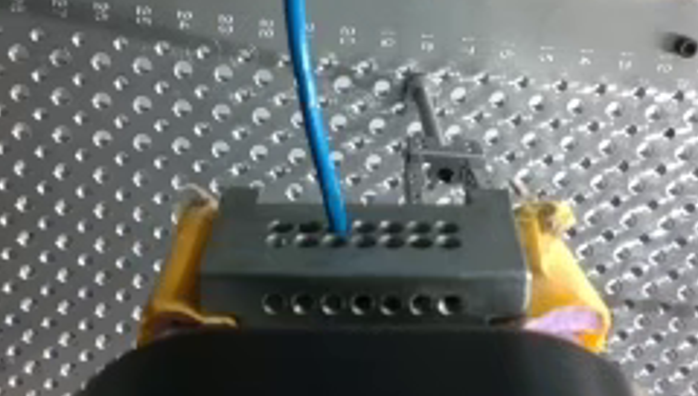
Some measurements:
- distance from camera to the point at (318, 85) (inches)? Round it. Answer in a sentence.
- I'd estimate 18 in.
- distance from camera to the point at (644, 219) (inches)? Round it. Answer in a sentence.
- I'd estimate 19 in.
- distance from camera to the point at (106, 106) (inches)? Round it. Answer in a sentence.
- I'd estimate 18 in.
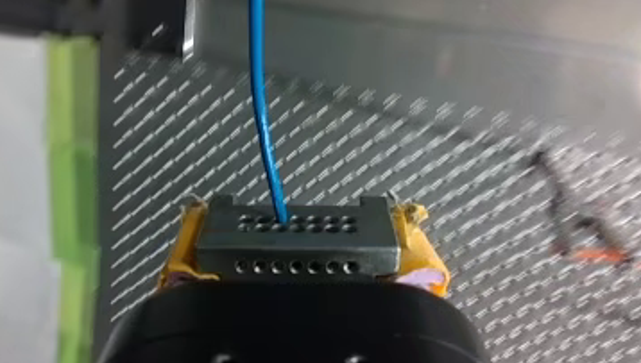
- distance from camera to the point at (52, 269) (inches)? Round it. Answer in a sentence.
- I'd estimate 23 in.
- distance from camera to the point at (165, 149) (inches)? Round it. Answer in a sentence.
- I'd estimate 20 in.
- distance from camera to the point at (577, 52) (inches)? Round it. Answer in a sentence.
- I'd estimate 16 in.
